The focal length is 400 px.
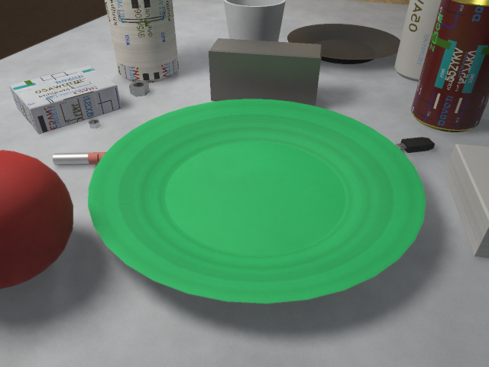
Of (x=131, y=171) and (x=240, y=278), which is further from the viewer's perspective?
(x=131, y=171)

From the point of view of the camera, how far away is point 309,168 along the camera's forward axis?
0.339 m

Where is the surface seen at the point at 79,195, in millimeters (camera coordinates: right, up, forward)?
(-130, -9, 316)

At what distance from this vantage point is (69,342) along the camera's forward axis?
21.5 cm

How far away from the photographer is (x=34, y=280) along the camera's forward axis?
248 mm

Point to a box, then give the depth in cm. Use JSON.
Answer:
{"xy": [65, 98], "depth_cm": 39.2}

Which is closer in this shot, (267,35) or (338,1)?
(267,35)

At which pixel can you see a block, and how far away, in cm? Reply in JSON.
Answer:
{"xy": [264, 70], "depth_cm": 41.8}

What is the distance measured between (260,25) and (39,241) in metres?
0.351

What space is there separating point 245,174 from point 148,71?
0.736 feet

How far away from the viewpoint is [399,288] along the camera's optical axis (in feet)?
0.801

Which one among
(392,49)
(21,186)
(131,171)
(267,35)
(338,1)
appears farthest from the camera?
(338,1)

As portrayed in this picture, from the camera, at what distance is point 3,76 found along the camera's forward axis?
50.7 cm

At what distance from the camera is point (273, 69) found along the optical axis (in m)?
0.416

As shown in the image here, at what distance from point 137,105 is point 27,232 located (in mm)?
258

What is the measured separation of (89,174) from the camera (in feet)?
1.108

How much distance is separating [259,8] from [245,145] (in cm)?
18.1

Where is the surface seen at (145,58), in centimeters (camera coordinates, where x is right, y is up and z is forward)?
(-11.5, 14.6, 46.7)

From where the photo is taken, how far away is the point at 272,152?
359 mm
